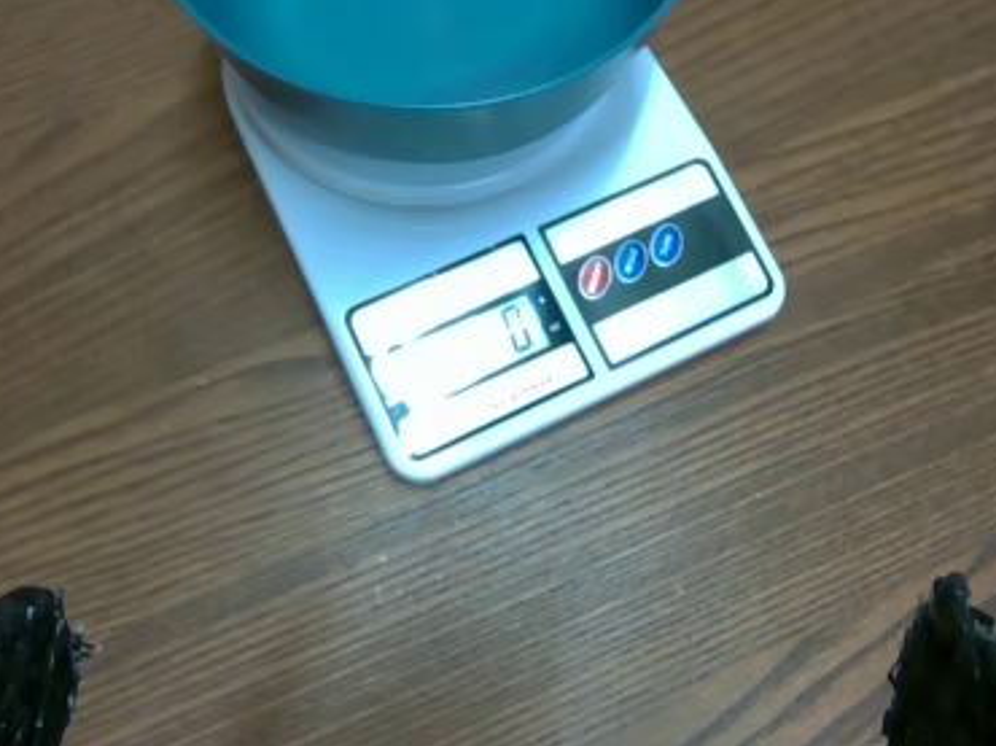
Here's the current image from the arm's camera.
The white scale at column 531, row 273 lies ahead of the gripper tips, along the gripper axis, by 20.7cm.
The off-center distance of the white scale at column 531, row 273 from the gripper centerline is 1.1cm right.
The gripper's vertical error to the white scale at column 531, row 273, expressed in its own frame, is 4.2cm down.
